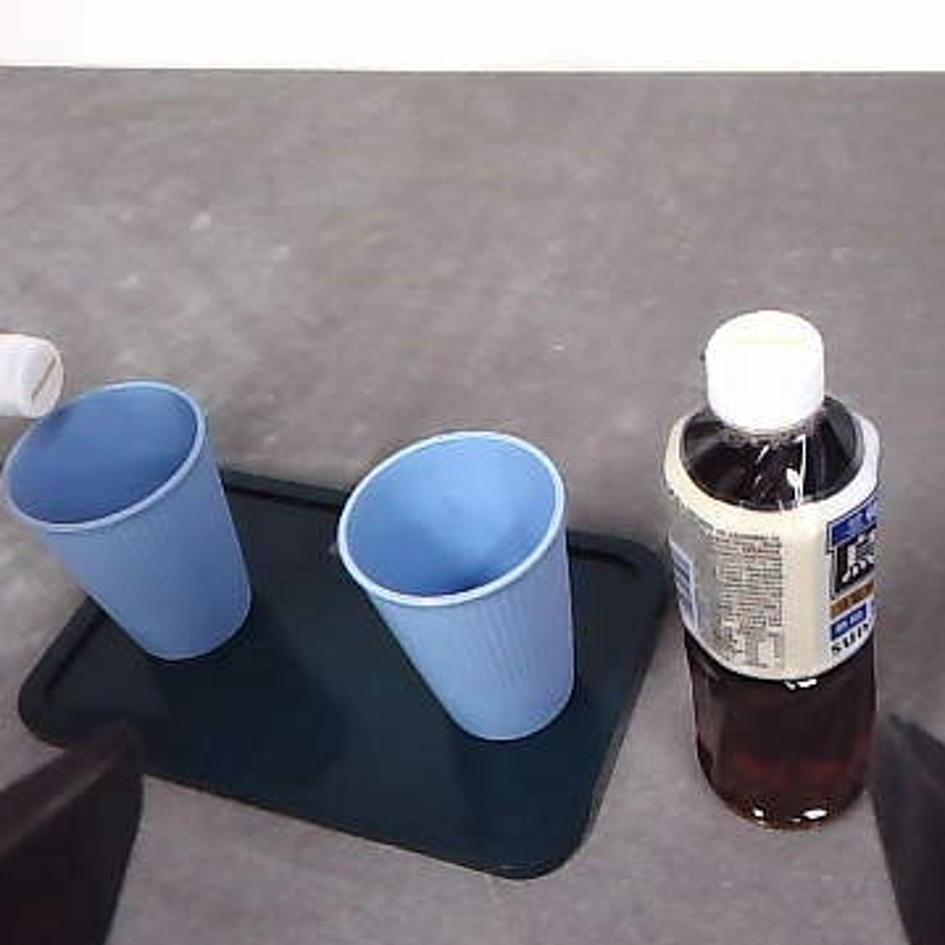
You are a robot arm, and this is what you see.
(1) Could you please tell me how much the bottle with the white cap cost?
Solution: Can't tell from the photo.
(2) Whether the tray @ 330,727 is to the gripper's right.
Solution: no
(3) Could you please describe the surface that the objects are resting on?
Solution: They are resting on a flat grey surface with a slightly mottled look.
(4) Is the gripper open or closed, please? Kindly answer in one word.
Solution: Open
